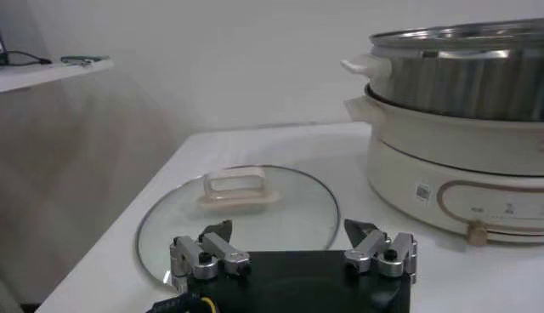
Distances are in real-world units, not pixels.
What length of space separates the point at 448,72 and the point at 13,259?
142.2 centimetres

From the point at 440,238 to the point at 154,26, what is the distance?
0.71 m

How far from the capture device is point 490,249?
1.012 feet

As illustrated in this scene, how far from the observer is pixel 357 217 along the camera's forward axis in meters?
0.39

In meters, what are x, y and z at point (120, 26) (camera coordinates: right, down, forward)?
(-0.367, -0.314, 0.657)

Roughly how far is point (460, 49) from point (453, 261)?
0.22 metres

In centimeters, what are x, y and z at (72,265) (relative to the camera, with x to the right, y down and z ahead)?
(-74.2, 39.0, 101.4)

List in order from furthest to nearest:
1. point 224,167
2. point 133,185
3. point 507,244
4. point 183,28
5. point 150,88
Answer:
point 133,185, point 150,88, point 183,28, point 224,167, point 507,244

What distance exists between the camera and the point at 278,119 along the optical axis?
0.74 metres

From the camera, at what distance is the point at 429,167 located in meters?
0.31

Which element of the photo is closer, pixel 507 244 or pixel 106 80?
pixel 507 244

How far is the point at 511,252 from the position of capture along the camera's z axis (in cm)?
30.4

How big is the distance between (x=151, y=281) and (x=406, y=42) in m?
0.38

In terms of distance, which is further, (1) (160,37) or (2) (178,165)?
(1) (160,37)

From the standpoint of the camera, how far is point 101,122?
764mm

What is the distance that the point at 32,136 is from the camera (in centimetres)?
78.8

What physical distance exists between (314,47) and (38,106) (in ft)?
2.46

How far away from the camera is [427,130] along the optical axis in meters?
0.30

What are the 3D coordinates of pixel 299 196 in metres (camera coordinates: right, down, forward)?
(0.039, 0.059, 0.437)

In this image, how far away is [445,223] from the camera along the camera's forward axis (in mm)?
322

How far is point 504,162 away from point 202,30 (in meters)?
0.63

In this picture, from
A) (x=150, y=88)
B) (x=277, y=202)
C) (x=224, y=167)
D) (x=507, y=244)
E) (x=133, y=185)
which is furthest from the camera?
(x=133, y=185)
